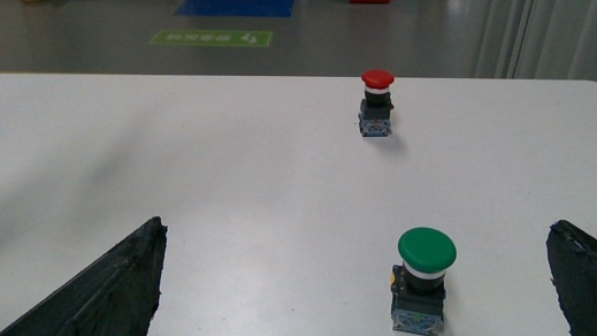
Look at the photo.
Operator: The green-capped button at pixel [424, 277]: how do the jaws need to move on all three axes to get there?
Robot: 2.6 in right / 6.2 in down / 5.1 in forward
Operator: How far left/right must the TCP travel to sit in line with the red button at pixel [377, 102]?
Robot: 2.7 in right
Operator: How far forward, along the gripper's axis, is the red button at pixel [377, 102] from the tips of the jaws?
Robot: approximately 15.9 in
